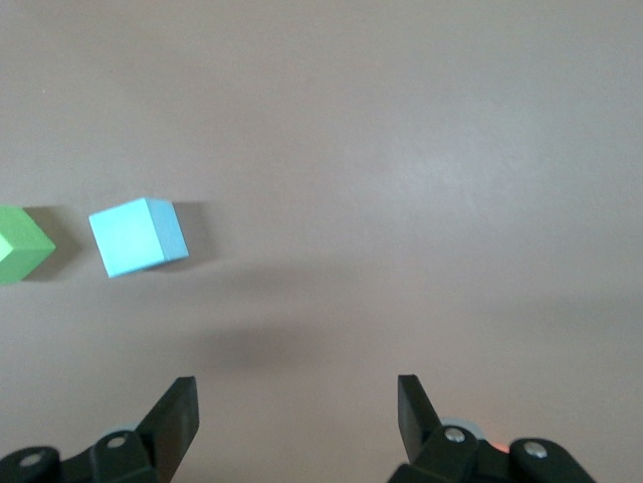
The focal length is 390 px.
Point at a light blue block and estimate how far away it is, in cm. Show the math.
Position in the image: (137, 233)
Endpoints: (98, 247), (178, 222)
Span in pixels = sqrt((178 - 98)**2 + (247 - 222)**2) = 84 px
Physical span ~ 7.7 cm
Depth = focal length * physical span / span in pixels = 390 * 7.7 / 84 = 35.8 cm
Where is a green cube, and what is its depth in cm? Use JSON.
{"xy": [25, 247], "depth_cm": 38.5}
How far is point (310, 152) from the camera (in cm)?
39.9
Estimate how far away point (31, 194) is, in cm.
42.2
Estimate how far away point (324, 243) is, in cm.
40.4
